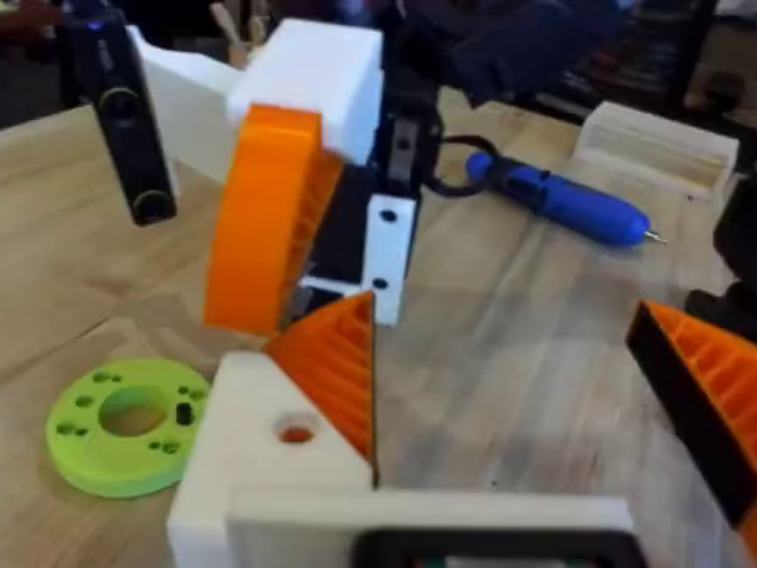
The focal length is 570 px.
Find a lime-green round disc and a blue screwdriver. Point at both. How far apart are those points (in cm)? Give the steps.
Lime-green round disc: pixel (114, 464), depth ≈ 29.0 cm
Blue screwdriver: pixel (581, 207), depth ≈ 57.5 cm
Offset in the image plane ≈ 38.2 cm
Depth offset = 57.5 - 29.0 = 28.5 cm
Straight-line distance = √(offset in the image plane² + depth offset²) = √(38.2² + 28.5²) = 47.7 cm
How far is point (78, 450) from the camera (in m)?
0.293
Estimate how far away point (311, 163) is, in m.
0.136
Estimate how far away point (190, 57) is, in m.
0.277
